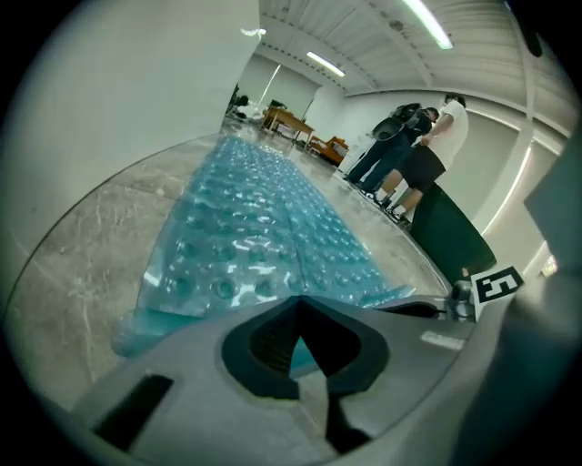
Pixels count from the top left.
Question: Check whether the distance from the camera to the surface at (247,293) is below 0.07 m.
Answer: no

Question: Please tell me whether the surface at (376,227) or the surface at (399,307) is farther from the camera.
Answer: surface at (376,227)

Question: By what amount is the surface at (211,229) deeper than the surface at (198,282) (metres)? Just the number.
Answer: 0.052

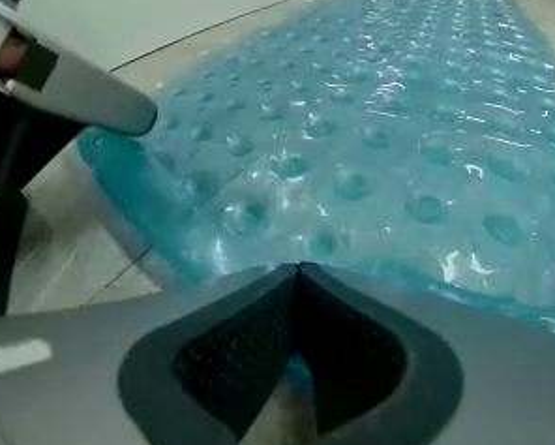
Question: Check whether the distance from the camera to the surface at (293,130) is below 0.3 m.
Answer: yes

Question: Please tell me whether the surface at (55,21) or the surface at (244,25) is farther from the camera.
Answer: surface at (244,25)

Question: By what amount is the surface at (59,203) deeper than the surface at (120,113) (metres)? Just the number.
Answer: 0.074

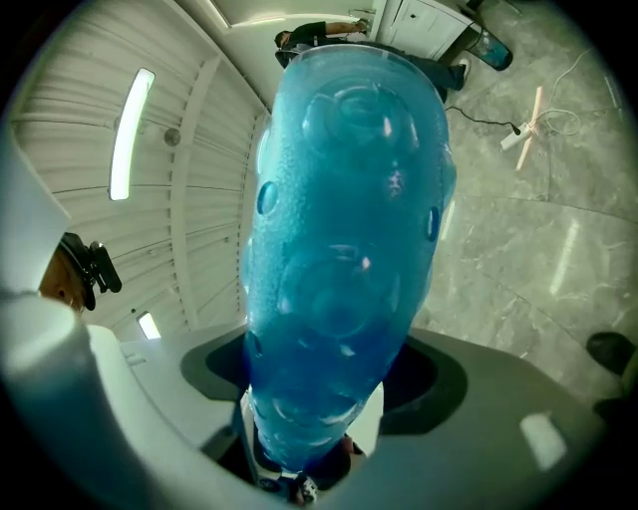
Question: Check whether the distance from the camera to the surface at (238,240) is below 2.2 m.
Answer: no

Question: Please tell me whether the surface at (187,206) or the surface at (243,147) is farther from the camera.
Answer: surface at (243,147)

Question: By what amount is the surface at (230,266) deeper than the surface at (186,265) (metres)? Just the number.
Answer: 1.547

